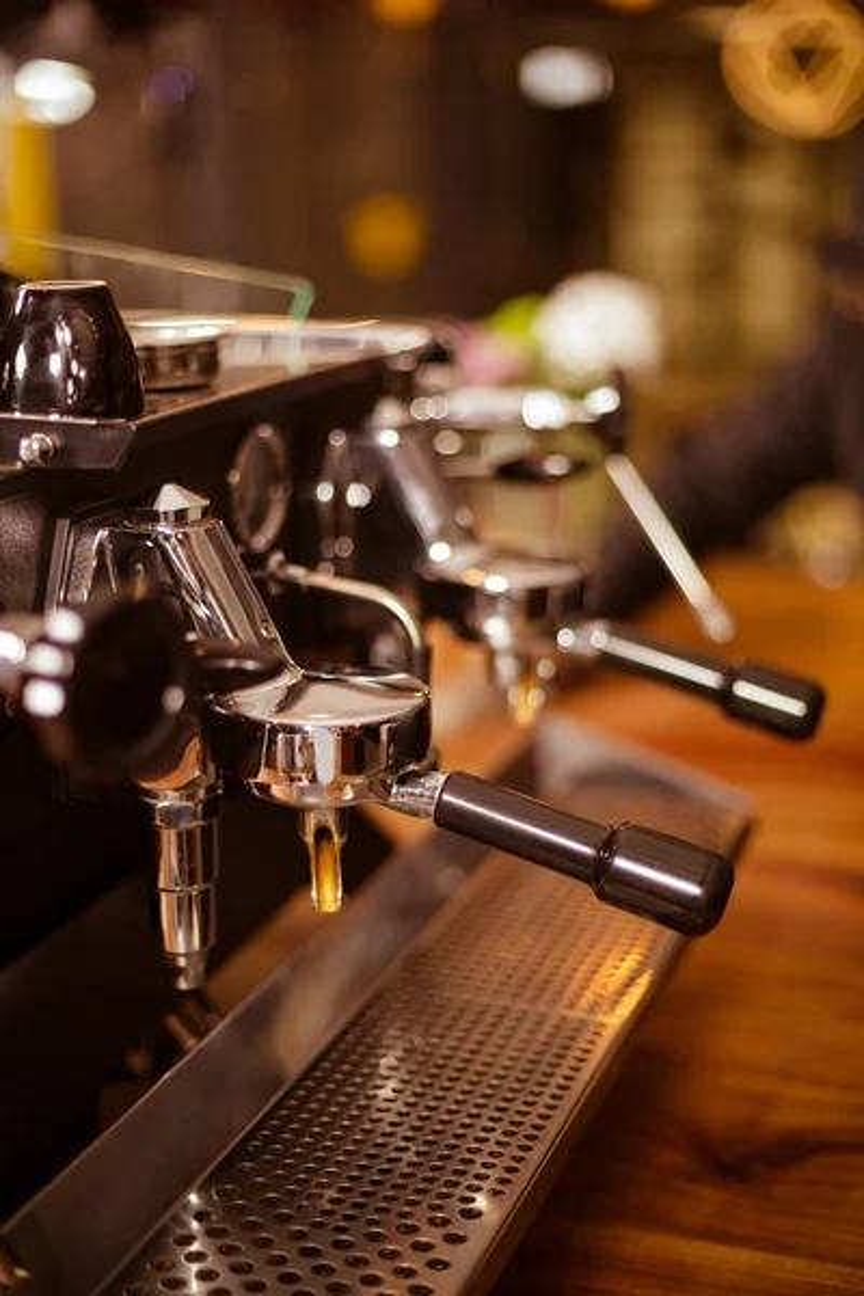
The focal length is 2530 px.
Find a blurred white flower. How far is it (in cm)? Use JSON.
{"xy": [599, 329], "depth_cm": 245.8}
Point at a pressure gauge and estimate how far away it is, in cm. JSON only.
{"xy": [260, 489], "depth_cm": 122.2}
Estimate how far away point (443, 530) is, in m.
1.282
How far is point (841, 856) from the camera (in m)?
1.513
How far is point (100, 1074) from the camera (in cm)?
117.5
